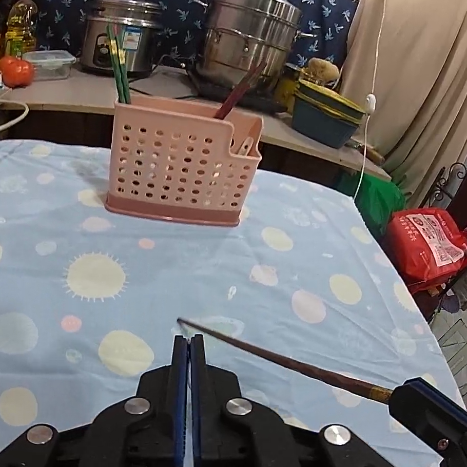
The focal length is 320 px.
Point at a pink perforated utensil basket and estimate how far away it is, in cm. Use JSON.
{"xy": [181, 168], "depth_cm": 36.8}
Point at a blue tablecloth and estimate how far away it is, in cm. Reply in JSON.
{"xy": [9, 288], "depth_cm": 28.2}
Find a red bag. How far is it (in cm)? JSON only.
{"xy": [432, 245], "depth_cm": 87.6}
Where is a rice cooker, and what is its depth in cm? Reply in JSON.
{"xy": [146, 54], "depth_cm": 82.7}
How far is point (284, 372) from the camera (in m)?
0.282
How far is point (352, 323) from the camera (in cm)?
34.7
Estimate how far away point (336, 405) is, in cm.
26.2
